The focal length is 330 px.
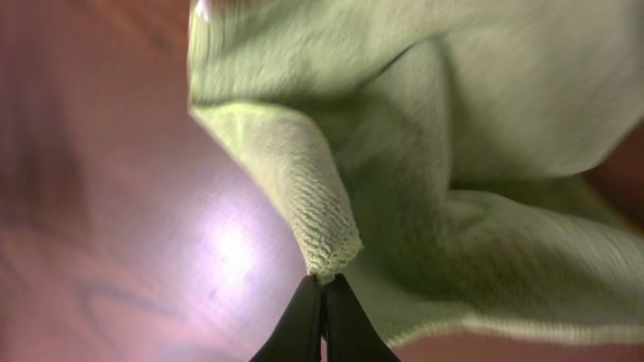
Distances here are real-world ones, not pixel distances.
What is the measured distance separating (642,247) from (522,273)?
0.063 m

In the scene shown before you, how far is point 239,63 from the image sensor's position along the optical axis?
0.711 feet

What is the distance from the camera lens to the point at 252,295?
24.7cm

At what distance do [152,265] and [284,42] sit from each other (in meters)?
0.202

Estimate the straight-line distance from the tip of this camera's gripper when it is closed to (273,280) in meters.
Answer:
0.156

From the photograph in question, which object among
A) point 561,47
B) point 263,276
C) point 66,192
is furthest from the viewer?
point 66,192

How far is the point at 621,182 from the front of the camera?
0.629 feet

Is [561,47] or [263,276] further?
[263,276]

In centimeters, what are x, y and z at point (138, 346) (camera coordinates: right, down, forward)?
(-15.2, 14.0, 27.2)

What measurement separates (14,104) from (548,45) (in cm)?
40.5

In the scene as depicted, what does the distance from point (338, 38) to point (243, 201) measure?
5.13 inches

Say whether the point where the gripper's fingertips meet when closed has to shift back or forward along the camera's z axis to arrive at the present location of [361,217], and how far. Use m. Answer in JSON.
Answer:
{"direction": "forward", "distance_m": 0.119}

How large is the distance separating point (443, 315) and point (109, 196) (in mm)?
270

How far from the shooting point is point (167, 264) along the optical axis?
0.260m

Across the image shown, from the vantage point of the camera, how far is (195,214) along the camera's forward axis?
0.251 metres

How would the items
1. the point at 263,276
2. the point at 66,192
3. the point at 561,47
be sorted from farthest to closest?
the point at 66,192
the point at 263,276
the point at 561,47

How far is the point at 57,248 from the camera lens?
0.283m

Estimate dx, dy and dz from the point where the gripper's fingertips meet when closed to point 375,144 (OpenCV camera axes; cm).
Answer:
(3.6, -5.7, 11.2)

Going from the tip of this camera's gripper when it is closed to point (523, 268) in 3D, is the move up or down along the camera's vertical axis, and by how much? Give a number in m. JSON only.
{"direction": "down", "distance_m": 0.020}

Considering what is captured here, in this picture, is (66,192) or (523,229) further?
(66,192)

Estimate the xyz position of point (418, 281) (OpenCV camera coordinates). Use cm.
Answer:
(6.5, 6.7, 21.5)

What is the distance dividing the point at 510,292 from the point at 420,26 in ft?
0.567

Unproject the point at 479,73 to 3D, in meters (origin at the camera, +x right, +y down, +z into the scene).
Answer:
(0.096, -0.063, 0.194)

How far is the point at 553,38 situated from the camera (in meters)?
0.184

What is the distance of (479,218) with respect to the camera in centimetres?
20.3

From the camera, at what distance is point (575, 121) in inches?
7.44
